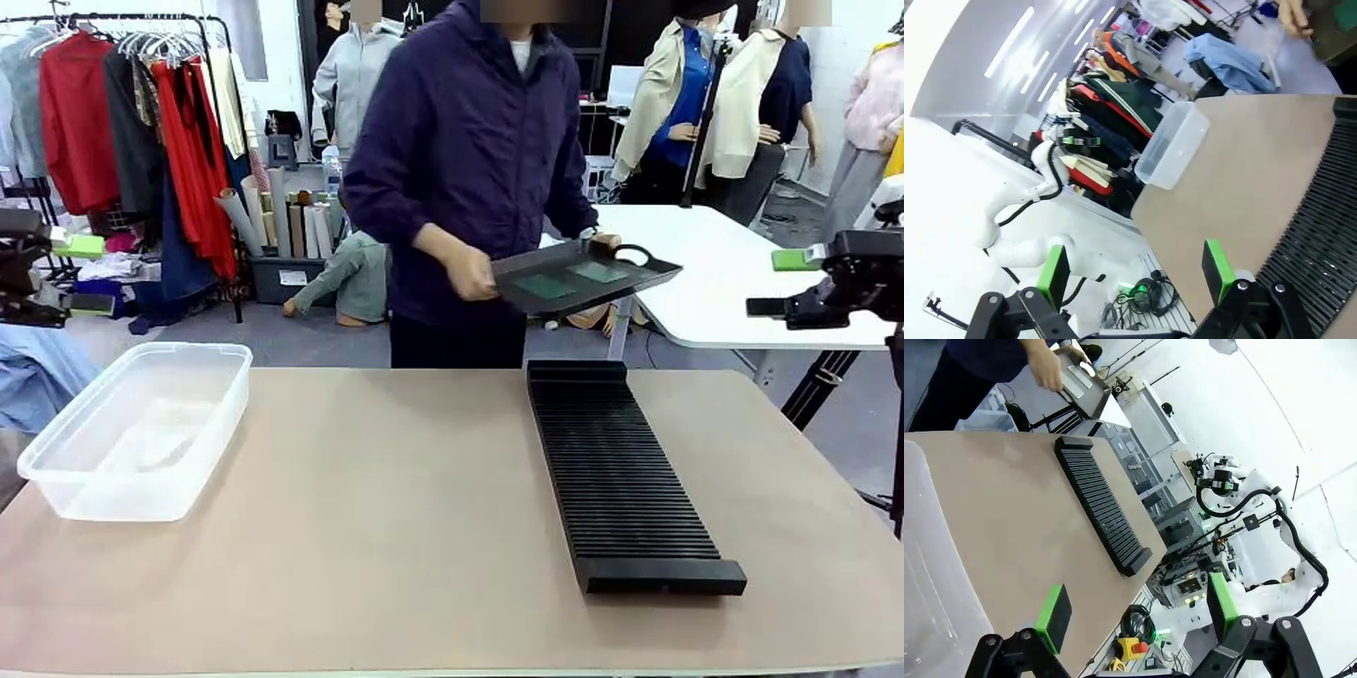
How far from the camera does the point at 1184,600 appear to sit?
9.448 feet

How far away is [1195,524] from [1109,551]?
1929 millimetres

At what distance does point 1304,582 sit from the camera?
0.710 metres

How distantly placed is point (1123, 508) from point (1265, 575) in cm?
209.2

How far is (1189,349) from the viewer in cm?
382.0

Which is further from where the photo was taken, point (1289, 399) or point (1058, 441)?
point (1289, 399)

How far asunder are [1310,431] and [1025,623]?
15.272 feet

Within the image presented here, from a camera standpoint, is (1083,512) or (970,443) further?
(1083,512)

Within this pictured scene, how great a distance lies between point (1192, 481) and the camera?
2.535 meters

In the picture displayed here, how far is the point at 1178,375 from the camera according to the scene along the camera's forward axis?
13.243 feet

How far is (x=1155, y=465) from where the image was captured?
4246 mm

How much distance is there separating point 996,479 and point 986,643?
0.508 m

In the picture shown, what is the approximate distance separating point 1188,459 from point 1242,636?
2.935m

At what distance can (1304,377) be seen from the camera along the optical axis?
3163 millimetres

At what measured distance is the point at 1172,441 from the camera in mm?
3964

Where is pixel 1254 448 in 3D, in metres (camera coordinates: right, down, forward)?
(2.085, -1.078, 3.884)

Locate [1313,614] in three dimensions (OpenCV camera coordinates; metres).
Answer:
(2.723, 1.523, 2.917)

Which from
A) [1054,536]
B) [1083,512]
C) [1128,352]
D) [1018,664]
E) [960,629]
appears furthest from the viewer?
[1128,352]

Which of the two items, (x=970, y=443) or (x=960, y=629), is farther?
(x=970, y=443)

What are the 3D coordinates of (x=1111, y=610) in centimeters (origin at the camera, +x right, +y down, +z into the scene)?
(-5.3, 26.4, 65.0)

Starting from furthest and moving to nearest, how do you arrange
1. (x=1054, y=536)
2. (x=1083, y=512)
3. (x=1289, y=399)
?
1. (x=1289, y=399)
2. (x=1083, y=512)
3. (x=1054, y=536)

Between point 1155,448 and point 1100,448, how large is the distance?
3280mm

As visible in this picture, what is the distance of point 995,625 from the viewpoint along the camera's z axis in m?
0.374
